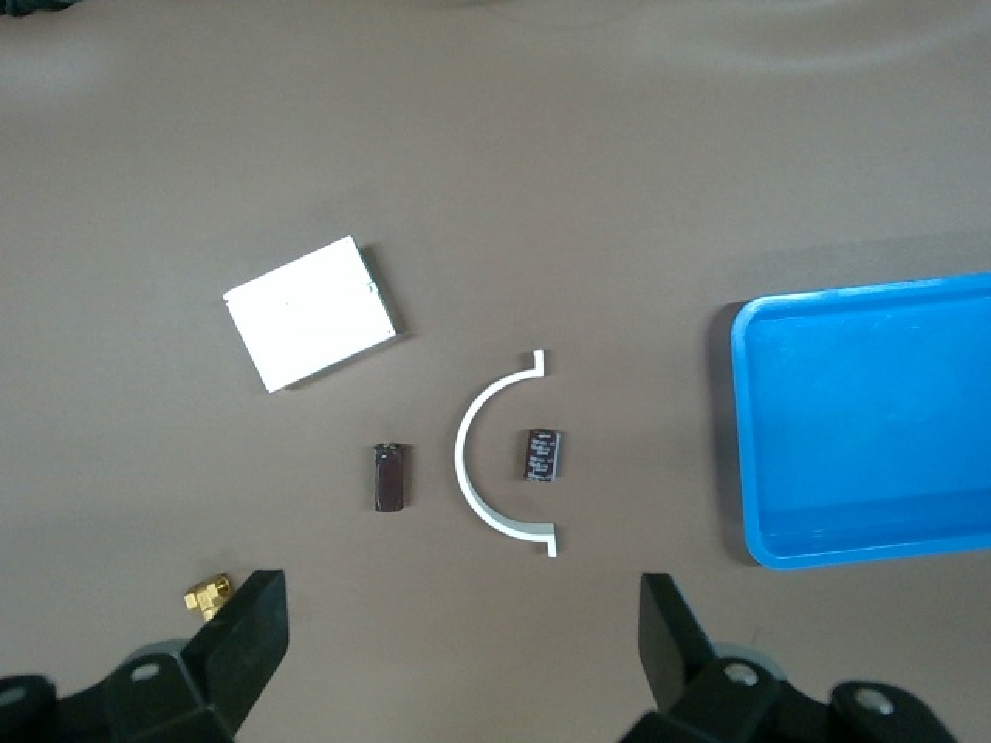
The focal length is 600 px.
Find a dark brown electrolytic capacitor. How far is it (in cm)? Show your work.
Location: (390, 455)
Edges: (389, 443), (389, 511)
Size in the image = 511 - 443 = 68 px
Actual size ≈ 6.5 cm
Distance = focal length × actual size / size in the image = 600 × 6.5 / 68 = 57.4 cm
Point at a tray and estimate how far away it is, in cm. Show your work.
Location: (861, 383)
Edges: (859, 287), (877, 559)
Size in the image = √((877 - 859)² + (559 - 287)²) = 273 px
Actual size ≈ 26.1 cm
Distance = focal length × actual size / size in the image = 600 × 26.1 / 273 = 57.4 cm
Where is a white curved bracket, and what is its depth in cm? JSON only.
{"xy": [531, 533], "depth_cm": 57.7}
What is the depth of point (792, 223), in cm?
58.0
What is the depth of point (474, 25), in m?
0.567
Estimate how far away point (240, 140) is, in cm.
57.2
